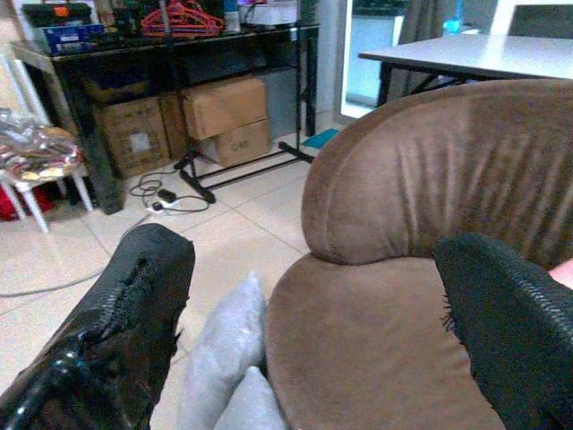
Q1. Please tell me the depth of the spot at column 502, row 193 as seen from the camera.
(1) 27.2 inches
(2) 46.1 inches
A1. (1) 27.2 inches

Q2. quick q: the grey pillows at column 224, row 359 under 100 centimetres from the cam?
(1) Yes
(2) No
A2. (1) Yes

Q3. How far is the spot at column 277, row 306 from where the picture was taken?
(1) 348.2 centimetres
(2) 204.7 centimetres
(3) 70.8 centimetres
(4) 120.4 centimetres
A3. (3) 70.8 centimetres

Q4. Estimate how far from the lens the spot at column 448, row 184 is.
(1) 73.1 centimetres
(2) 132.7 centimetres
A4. (1) 73.1 centimetres

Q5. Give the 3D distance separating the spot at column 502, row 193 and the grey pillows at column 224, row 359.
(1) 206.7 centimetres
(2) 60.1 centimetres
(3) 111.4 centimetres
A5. (2) 60.1 centimetres

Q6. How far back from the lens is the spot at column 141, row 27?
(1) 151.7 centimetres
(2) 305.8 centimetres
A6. (1) 151.7 centimetres

